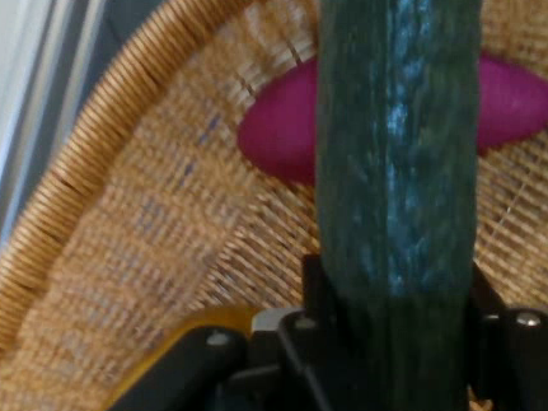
the black linkage located at (336, 397) camera distance	11.1 cm.
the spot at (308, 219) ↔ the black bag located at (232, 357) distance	Not in frame.
lens-to-cucumber distance	14.5 cm.
